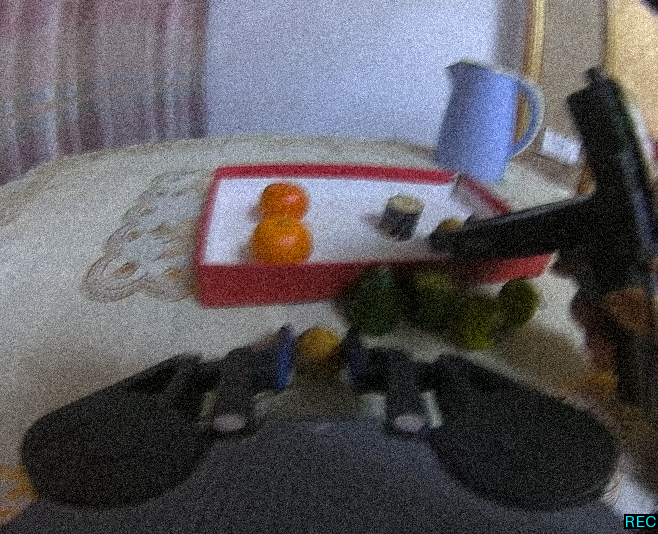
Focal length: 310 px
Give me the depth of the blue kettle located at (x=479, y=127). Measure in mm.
477mm

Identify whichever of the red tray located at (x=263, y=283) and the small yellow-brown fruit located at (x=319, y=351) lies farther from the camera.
the red tray

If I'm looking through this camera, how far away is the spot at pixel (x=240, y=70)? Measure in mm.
1054mm

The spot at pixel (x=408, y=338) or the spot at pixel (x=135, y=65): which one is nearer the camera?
the spot at pixel (x=408, y=338)

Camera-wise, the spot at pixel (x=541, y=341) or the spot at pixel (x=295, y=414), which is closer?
the spot at pixel (x=295, y=414)

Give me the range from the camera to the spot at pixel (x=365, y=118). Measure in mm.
1096mm

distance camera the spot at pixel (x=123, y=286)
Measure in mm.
192mm

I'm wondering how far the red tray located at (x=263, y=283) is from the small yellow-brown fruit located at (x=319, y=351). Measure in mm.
61mm

